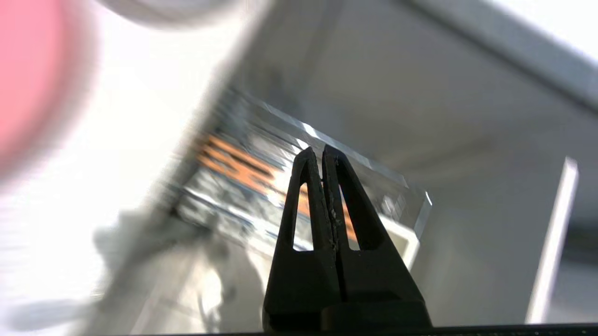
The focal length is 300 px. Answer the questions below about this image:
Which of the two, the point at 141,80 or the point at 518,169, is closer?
the point at 141,80

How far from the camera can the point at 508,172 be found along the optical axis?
0.423 m

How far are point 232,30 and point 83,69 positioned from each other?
10.8 cm

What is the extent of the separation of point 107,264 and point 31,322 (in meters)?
0.048

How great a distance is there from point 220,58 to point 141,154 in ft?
0.295

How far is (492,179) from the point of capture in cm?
44.5

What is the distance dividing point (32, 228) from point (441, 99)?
0.454 m

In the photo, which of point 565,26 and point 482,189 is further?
point 482,189

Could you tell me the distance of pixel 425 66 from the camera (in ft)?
1.229

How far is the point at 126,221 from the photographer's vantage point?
193 mm

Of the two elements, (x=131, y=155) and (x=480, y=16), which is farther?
(x=480, y=16)

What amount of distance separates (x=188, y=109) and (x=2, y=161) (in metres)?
0.116

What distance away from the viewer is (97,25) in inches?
8.31

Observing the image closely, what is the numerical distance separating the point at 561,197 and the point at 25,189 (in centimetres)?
48.7

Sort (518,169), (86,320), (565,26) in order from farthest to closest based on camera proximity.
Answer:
1. (518,169)
2. (565,26)
3. (86,320)

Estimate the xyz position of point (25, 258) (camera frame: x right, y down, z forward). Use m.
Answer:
(-0.162, 0.051, 0.178)

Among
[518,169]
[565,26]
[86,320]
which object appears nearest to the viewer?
[86,320]

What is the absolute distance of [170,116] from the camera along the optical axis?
21.0 cm

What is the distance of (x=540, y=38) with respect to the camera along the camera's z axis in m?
0.284

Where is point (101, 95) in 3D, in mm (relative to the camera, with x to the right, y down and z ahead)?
(-134, -53, 204)

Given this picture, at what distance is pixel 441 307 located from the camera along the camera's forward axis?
1.406 ft

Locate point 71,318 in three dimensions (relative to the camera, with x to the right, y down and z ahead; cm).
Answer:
(-13.4, 8.6, 17.7)

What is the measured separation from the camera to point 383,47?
37.3 cm
